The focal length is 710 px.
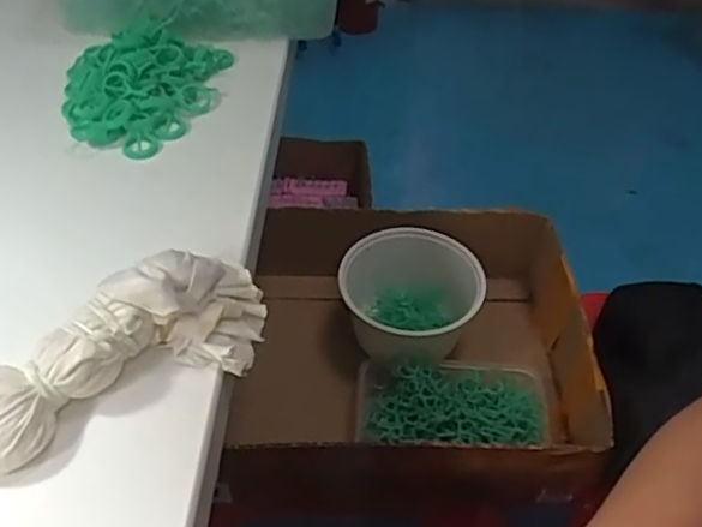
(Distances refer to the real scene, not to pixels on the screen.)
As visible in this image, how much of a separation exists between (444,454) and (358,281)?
0.823ft

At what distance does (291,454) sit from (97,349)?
0.235 m

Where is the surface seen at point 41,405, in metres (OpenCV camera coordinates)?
(-0.145, 0.066, 0.334)

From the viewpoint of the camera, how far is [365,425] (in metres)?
0.628

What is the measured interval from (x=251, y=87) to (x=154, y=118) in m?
0.086

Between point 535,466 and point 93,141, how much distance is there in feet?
1.337

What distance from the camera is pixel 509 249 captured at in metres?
0.752

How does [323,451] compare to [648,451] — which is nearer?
[648,451]

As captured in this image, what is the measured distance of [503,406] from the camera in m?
0.628

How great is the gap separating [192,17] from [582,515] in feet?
1.766

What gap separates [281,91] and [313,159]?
3.116ft

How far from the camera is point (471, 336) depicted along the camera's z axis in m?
0.716

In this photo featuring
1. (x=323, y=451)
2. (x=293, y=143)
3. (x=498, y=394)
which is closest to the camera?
(x=323, y=451)

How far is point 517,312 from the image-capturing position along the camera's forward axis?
76.0 cm

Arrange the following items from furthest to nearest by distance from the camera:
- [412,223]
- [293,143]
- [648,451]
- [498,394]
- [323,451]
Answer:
1. [293,143]
2. [412,223]
3. [498,394]
4. [323,451]
5. [648,451]

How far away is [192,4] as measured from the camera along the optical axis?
593 millimetres

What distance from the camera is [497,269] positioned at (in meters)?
0.773

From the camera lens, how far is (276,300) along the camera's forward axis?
762mm

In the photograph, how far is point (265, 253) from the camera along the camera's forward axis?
2.498 feet

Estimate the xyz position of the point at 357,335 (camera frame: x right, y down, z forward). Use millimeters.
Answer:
(6, 72, 714)

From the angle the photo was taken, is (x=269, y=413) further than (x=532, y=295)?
No

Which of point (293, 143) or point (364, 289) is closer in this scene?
point (364, 289)

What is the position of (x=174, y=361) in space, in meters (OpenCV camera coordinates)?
(-0.092, 0.052, 0.374)
